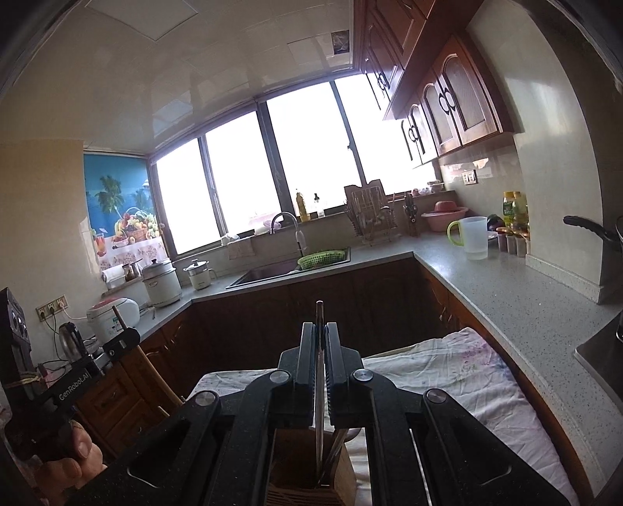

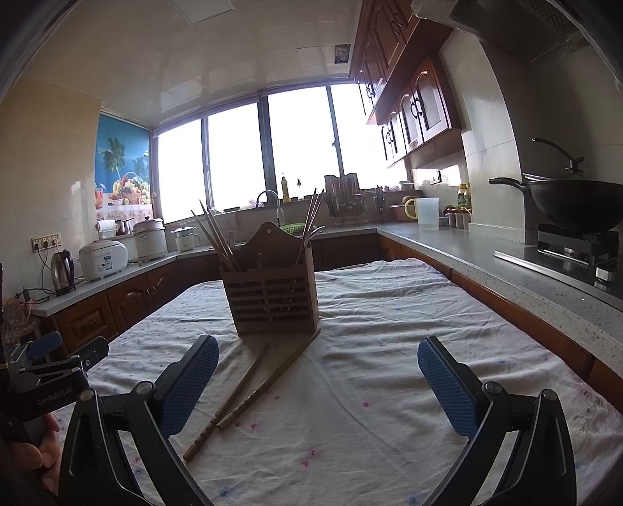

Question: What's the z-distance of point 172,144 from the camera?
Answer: 2.06 meters

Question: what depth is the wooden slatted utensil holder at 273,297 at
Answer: 0.38 meters

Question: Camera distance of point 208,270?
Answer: 1.56 meters

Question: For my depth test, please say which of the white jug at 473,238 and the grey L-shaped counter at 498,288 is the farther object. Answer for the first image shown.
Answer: the white jug

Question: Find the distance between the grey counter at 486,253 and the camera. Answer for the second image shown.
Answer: 0.51 meters

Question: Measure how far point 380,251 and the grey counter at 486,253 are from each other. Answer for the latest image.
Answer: 0.93 meters

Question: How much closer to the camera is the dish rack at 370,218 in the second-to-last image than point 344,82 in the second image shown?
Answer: 0.30 meters

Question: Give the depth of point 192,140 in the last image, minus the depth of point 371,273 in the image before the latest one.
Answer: 0.79 meters

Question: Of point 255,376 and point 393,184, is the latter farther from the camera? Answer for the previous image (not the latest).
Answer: yes

